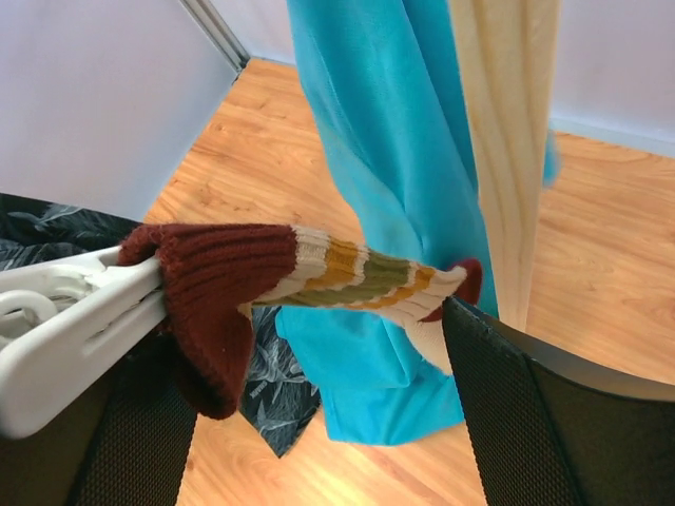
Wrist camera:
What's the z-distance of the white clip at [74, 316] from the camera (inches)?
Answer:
about 2.3 inches
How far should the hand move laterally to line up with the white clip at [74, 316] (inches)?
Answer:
1.5 inches left
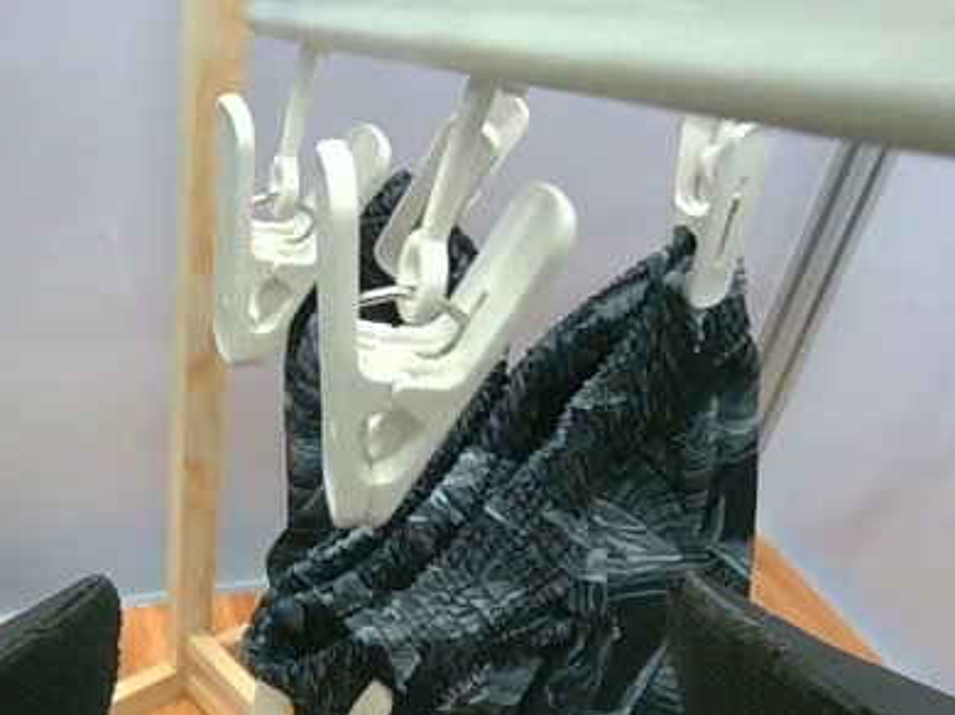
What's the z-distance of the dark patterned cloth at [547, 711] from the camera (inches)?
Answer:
about 10.8 inches
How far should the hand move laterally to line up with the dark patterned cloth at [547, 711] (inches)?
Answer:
1.7 inches right
